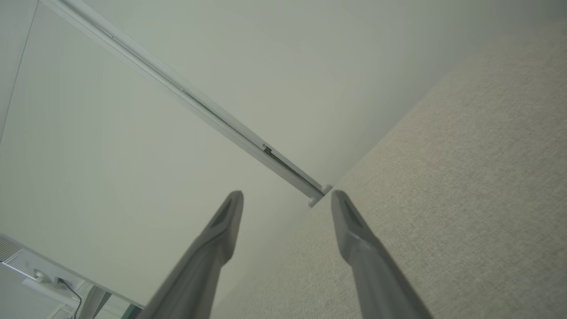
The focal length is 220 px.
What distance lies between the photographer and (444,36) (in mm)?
594

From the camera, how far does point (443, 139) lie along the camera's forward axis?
274 mm

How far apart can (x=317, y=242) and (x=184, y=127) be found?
1.911 feet

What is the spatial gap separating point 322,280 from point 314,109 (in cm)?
52.8

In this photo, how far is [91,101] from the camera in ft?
2.219

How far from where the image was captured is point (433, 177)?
249mm

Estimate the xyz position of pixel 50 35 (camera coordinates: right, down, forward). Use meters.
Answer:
(-0.674, -0.413, 0.594)

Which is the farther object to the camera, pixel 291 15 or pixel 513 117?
pixel 291 15

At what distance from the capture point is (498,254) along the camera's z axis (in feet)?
0.513

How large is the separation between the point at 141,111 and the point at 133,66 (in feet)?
0.431

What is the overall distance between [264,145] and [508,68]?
59.1 cm

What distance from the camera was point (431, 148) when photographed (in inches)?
11.06

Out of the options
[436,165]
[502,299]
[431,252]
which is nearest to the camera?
[502,299]

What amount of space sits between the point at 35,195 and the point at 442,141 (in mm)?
1290

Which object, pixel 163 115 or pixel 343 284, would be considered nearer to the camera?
pixel 343 284

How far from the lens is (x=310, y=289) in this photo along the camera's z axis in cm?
29.8

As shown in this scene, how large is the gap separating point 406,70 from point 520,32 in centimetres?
36.1

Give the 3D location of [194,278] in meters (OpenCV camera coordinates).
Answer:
(-0.026, 0.030, 0.064)

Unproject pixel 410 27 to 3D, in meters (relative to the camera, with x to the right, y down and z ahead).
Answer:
(0.351, -0.413, 0.587)

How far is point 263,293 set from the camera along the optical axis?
0.401 meters

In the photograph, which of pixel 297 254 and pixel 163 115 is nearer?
pixel 297 254

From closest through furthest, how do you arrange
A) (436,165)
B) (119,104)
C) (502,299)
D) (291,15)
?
(502,299), (436,165), (291,15), (119,104)

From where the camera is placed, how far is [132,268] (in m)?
0.966
